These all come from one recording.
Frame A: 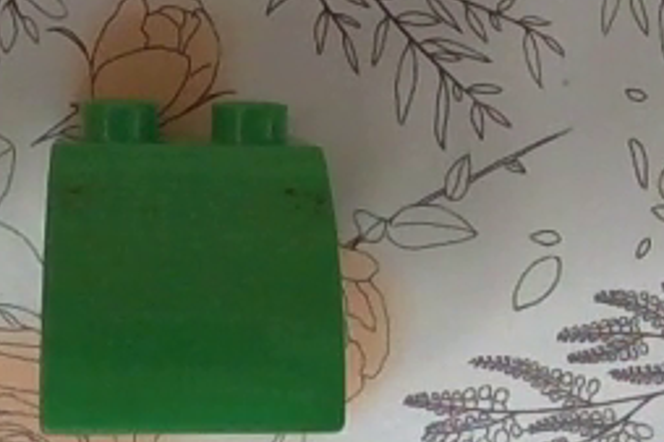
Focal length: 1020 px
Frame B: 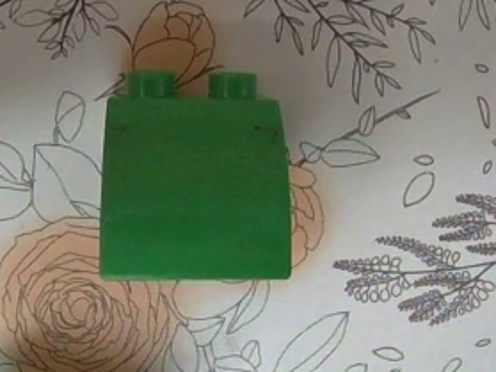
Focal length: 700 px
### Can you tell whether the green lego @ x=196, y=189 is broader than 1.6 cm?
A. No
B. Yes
B. Yes

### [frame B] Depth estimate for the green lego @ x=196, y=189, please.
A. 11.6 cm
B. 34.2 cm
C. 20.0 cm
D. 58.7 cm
A. 11.6 cm

